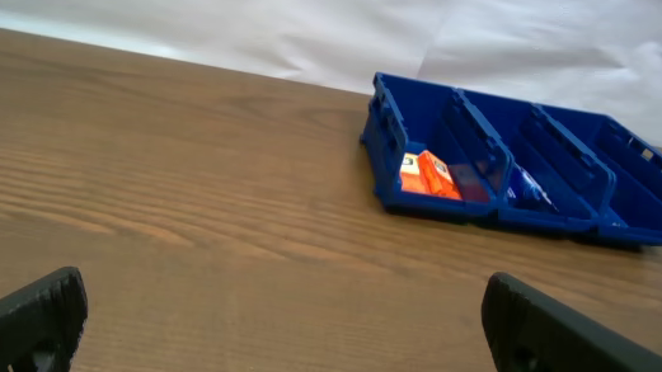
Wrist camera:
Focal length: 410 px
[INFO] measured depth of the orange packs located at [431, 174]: 40.7cm
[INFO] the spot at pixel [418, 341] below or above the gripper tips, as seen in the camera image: below
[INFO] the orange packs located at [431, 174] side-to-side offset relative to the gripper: 13.6cm right
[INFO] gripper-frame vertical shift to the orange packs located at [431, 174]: 13.4cm down
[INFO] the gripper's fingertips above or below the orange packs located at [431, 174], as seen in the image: below
